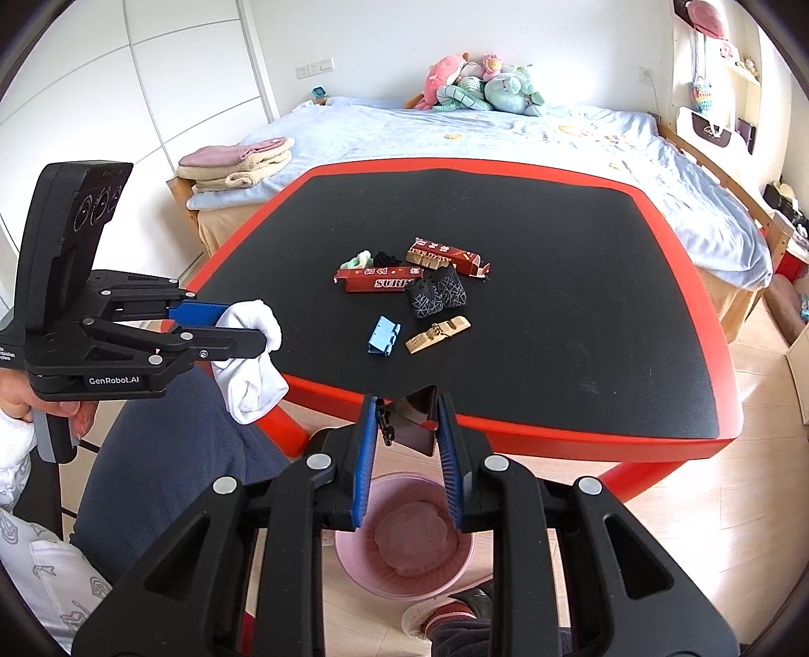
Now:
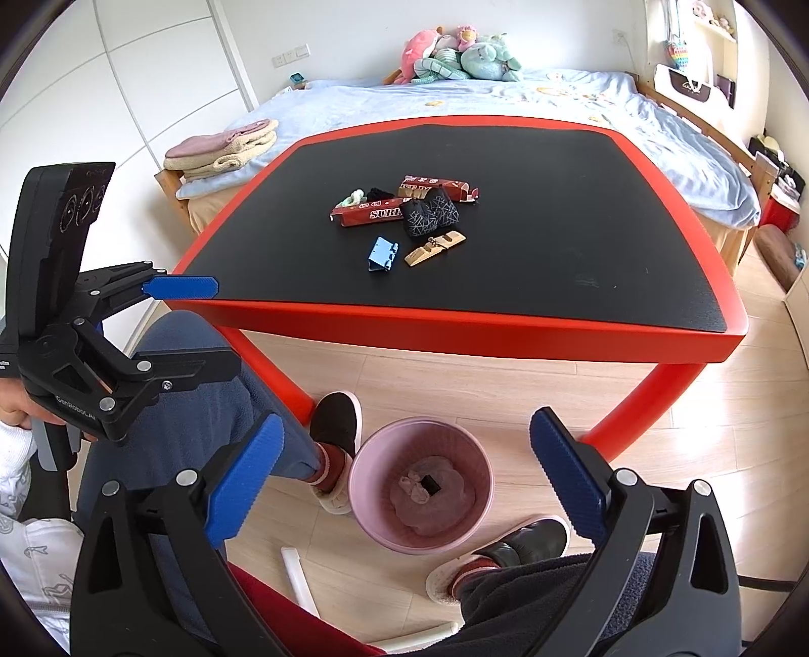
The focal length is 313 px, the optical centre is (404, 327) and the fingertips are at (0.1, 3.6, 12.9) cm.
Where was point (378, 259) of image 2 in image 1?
[378, 342]
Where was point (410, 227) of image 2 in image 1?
[414, 309]
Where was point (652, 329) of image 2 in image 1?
[646, 440]
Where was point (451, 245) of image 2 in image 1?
[455, 333]
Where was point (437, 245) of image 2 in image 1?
[440, 334]
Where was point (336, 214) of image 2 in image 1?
[340, 277]
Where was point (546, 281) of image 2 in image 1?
[547, 384]
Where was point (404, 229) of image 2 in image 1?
[409, 307]
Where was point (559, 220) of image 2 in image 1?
[569, 306]
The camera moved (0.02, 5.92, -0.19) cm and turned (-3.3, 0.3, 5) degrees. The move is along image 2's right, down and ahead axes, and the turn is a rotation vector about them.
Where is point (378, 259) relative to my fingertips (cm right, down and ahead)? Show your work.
In image 1: (378, 342)
Lens distortion: small
Without the rotation = (378, 342) rotated by (3.3, -0.3, -5) degrees = (377, 326)
Disparity in y = 326 − 259 = 67 px
Pixels from centre = 326 − 327 = -1 px
Depth = (focal length × move down − pixels from centre × move ahead) / disparity = (313 × 5.92 − (-1) × (-0.19)) / 67 = (1852.96 − 0.19) / 67 = 1852.77 / 67 = 27.7 cm
Right of the camera ≈ -2.3 cm
Down from the camera ≈ -6.2 cm
From the fingertips = (right, down, depth) − fingertips = (-2.3, -6.2, 27.7) − (0.1, 3.6, 12.9) = (-2.4, -9.8, 14.8) cm
If I closed now, would that point be between the fingertips? no
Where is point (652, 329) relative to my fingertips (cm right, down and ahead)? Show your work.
In image 1: (646, 440)
Lens distortion: too large to triangulate
Depth ≈ 18.5 cm
Right of the camera ≈ 19.2 cm
Down from the camera ≈ 0.1 cm
From the fingertips = (right, down, depth) − fingertips = (19.2, 0.1, 18.5) − (0.1, 3.6, 12.9) = (19.1, -3.5, 5.6) cm
If I closed now, would that point be between the fingertips? no
